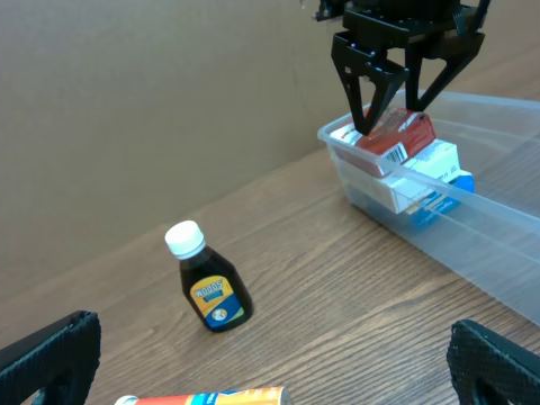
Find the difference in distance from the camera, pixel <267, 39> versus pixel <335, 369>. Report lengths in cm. 27.6 cm farther.
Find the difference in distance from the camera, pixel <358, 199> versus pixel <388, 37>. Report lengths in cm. 16.3 cm farther.
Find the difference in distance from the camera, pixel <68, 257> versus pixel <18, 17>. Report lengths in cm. 13.5 cm farther.
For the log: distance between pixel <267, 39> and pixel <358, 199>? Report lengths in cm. Around 29.3 cm.
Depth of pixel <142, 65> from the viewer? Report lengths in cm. About 51.7 cm from the camera.
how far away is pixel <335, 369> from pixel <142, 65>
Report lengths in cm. They're about 46.3 cm apart.
